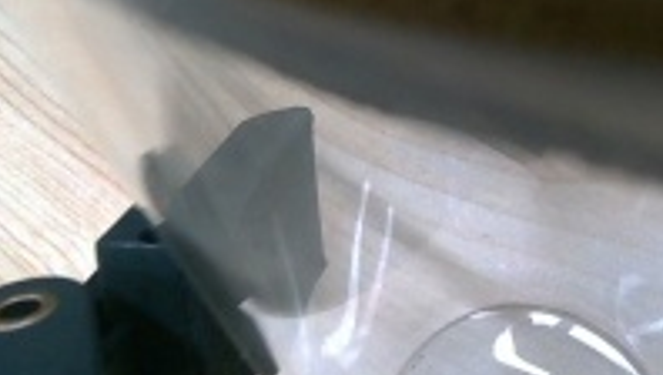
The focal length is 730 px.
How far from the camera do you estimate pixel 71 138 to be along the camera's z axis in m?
0.213

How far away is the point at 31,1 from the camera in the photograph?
247 mm

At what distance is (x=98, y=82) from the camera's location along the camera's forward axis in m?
0.225

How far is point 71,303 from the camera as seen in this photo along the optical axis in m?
0.073

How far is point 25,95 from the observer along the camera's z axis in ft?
0.738

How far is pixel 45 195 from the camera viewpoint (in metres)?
0.204

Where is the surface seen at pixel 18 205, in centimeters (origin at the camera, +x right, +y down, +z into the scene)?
(-7.7, 0.4, 20.3)

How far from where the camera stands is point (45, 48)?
0.771ft

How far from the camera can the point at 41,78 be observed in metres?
0.228

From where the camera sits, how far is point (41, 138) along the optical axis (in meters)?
0.215

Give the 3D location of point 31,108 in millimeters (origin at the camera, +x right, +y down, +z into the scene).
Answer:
(-82, -23, 222)
